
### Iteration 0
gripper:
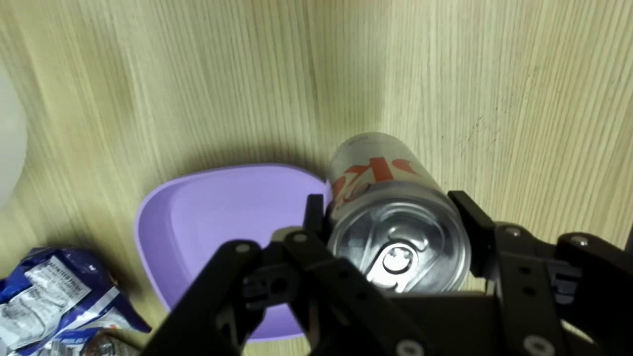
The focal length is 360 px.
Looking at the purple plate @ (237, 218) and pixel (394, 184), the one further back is the purple plate @ (237, 218).

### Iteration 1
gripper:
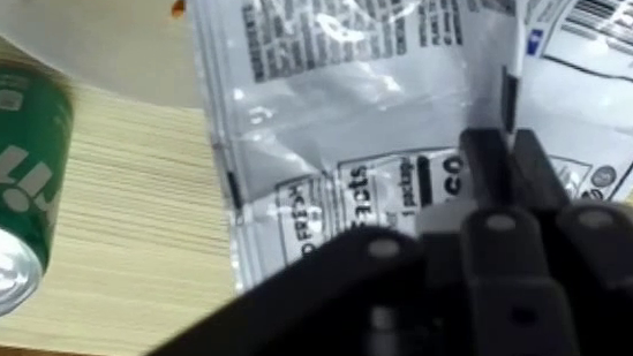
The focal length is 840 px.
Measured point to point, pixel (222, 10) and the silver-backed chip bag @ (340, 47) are 2.3 cm apart.

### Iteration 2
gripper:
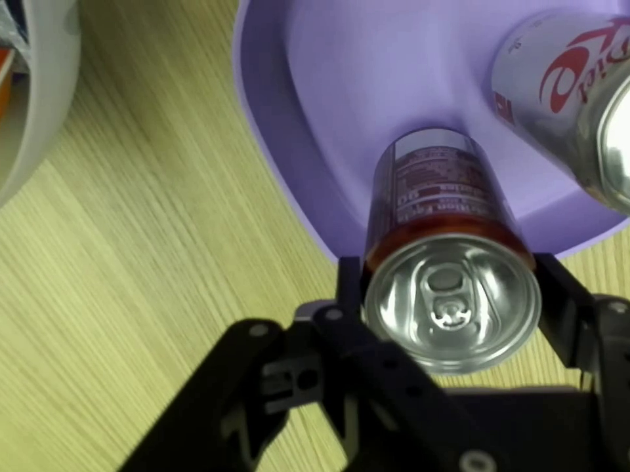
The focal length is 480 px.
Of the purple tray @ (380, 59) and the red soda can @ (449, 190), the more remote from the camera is the purple tray.
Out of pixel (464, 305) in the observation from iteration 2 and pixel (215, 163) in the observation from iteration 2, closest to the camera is pixel (464, 305) in the observation from iteration 2.

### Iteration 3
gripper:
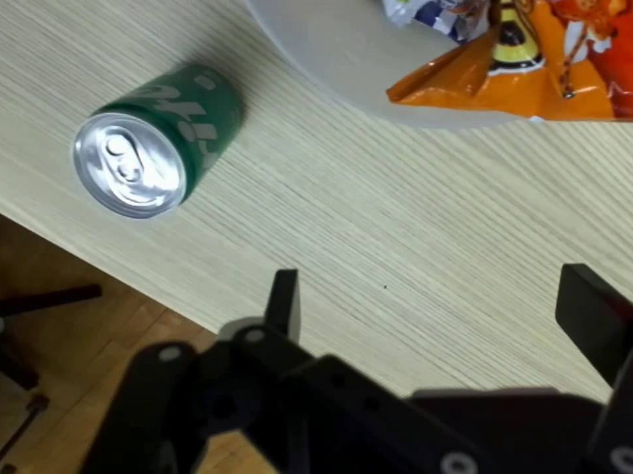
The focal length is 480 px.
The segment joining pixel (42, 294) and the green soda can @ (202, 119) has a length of 135.6 cm.
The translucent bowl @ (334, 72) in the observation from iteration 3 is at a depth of 22.8 cm.
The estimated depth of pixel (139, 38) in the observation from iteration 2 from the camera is 23.0 cm.
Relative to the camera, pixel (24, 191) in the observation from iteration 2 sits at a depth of 27.3 cm.
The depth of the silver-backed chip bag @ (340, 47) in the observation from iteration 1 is 15.8 cm.
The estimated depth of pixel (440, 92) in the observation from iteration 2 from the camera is 22.8 cm.
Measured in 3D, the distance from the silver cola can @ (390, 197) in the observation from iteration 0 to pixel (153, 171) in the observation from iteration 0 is 24.8 cm.
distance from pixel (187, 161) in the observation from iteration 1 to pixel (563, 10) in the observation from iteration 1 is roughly 30.1 cm
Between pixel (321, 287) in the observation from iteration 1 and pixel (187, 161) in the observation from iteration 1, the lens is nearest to pixel (321, 287) in the observation from iteration 1.
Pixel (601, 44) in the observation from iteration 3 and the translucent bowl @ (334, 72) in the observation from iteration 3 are 11.2 cm apart.
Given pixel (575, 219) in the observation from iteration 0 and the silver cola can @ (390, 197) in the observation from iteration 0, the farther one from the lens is pixel (575, 219) in the observation from iteration 0.
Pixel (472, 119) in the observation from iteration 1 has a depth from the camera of 16.1 cm.
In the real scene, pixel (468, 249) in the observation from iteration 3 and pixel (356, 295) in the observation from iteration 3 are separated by 9.5 cm, point to point.
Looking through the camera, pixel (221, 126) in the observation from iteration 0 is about 29.5 cm away.
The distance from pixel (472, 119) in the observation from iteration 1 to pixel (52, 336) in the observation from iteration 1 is 40.6 cm.
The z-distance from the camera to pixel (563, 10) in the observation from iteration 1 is 16.0 cm.
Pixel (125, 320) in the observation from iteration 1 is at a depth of 51.0 cm.
